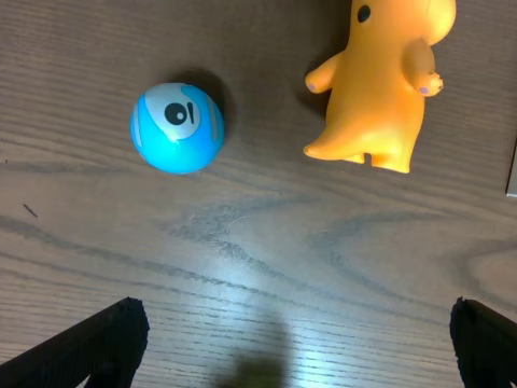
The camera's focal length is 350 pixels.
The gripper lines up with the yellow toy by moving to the right.
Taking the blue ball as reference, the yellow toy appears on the right side in the photo.
